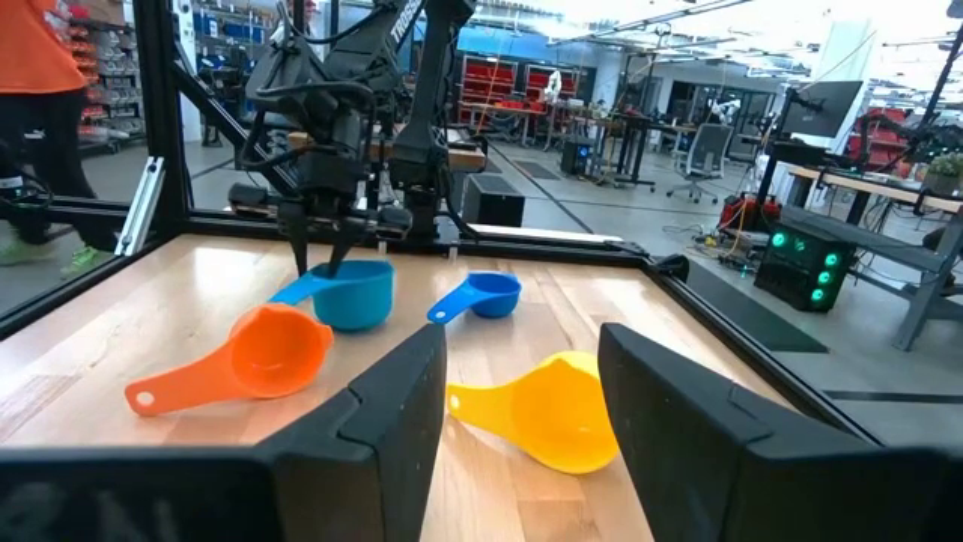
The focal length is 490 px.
1. How far ahead of the fingertips, in the direction they point, is the orange measuring cup at (262, 366), in centimeters?
23.9
2. How far ahead of the fingertips, in the direction they point, is the handle at (196, 384), in centimeters?
21.0
3. How far ahead of the fingertips, in the direction they point, is the dark blue cup at (486, 294), in centimeters?
40.8
4. How far ahead of the fingertips, in the direction they point, is the yellow cup at (543, 411), in centimeters?
19.6
5. In the wrist view, how should the gripper be shifted to sit in line with the orange measuring cup at (262, 366), in centimeters?
18.4 left and 15.2 down
6. In the wrist view, how should the gripper be shifted to sit in line with the yellow cup at (543, 411), in centimeters?
3.5 right and 16.2 down
7. Aligning with the handle at (196, 384). Lateral correction? Vertical correction, in centimeters?
22.1 left and 15.0 down
